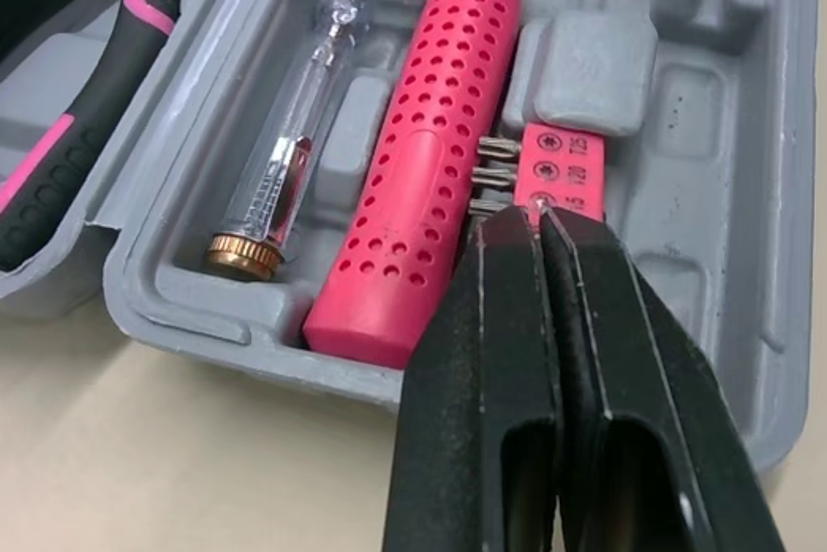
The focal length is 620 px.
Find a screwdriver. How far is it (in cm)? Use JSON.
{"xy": [388, 279], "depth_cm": 10.4}
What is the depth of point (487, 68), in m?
0.13
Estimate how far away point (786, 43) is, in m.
0.12
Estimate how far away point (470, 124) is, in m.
0.12
